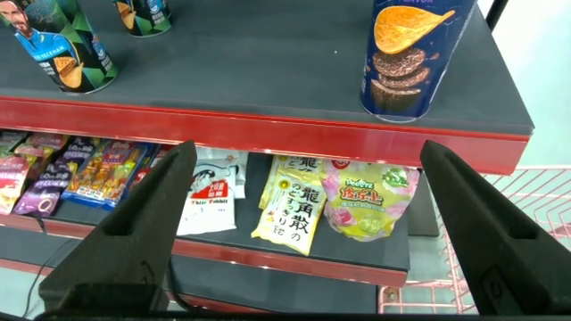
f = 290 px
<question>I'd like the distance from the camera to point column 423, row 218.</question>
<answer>39.7 inches</answer>
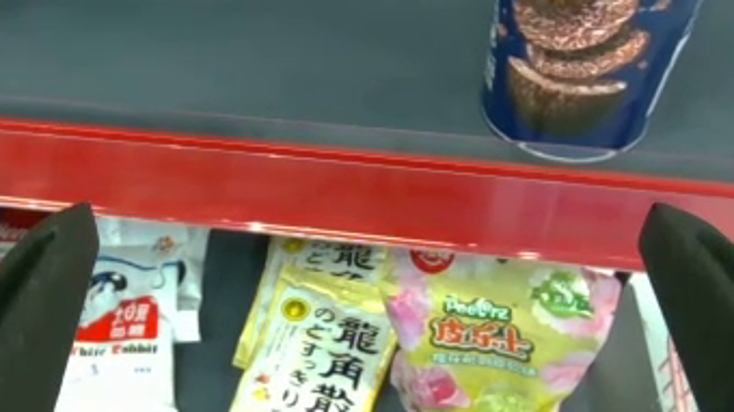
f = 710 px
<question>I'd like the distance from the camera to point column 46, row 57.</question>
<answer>12.1 inches</answer>
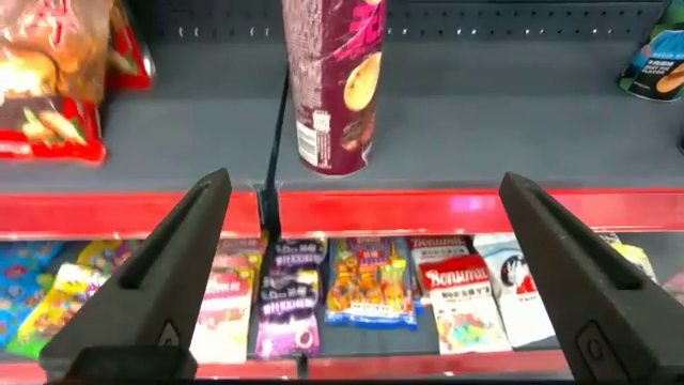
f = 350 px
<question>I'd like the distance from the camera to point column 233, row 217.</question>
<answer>11.3 inches</answer>
